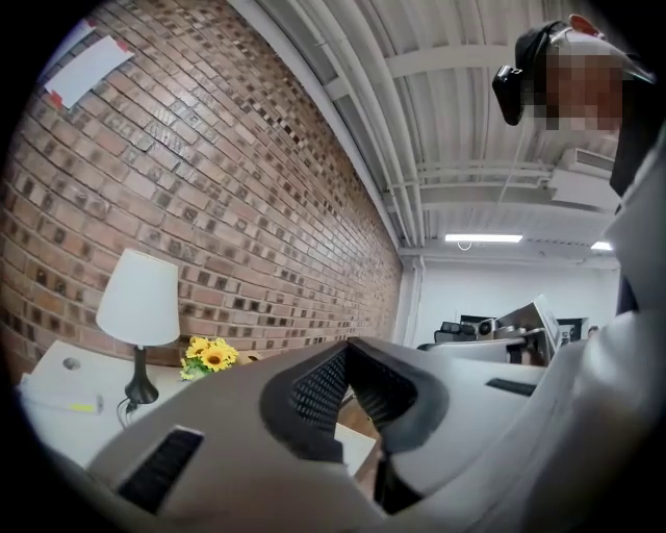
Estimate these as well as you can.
Measured from the camera, the farther of the spot at pixel (226, 157) and the spot at pixel (362, 245) is the spot at pixel (362, 245).
Between the spot at pixel (441, 278) and the spot at pixel (235, 147), the more distant from the lens is the spot at pixel (441, 278).
The distance from the camera to the spot at pixel (316, 246) is 969 millimeters.
As the crow flies, the spot at pixel (362, 245) to the spot at pixel (441, 278) is 2493 millimeters.
